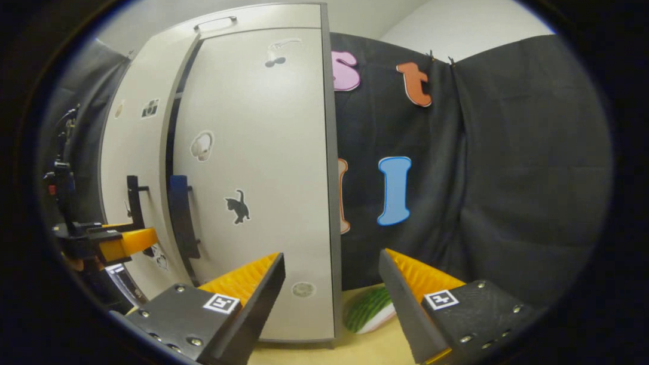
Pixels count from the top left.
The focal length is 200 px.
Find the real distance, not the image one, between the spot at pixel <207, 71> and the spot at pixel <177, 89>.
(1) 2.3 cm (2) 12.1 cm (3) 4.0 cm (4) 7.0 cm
4

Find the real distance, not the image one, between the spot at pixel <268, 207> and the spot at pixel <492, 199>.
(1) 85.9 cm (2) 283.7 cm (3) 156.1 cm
1

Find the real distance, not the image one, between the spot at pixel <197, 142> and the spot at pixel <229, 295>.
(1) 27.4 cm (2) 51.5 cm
1

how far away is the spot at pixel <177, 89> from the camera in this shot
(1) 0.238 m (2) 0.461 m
1

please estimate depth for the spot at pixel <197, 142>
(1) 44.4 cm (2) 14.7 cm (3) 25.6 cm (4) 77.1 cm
3

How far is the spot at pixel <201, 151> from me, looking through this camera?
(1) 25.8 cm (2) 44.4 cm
1

